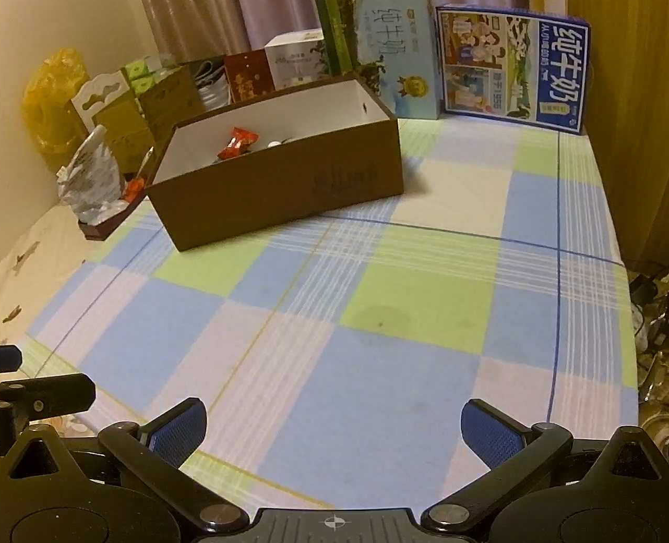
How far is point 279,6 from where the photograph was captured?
147.2cm

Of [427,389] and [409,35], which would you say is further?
[409,35]

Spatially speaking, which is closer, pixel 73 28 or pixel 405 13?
pixel 405 13

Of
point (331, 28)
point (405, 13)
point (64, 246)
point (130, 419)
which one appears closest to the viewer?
point (130, 419)

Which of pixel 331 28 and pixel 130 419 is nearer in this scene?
pixel 130 419

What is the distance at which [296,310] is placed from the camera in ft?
1.394

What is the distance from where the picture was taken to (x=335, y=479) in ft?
0.920

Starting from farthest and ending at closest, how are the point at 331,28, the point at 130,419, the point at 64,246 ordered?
the point at 64,246
the point at 331,28
the point at 130,419

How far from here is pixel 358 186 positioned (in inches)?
20.73

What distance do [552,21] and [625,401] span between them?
60.5cm

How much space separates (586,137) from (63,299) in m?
0.974

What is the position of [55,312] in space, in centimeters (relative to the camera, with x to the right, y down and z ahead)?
(-44.5, 5.4, 50.4)

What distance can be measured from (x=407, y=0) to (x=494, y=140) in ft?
0.968

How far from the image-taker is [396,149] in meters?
0.496

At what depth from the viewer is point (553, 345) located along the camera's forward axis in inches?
13.06

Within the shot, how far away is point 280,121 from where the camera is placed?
0.680m

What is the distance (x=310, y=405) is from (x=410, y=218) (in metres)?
0.284

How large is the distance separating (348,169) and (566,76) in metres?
0.455

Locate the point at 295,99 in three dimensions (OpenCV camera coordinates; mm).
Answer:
(-70, -312, 656)

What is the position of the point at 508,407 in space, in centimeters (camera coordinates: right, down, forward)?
(15.0, 11.4, 29.7)

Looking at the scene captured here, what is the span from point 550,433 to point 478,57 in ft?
2.375

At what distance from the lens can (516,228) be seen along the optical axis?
460mm

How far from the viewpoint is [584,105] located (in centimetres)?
56.4
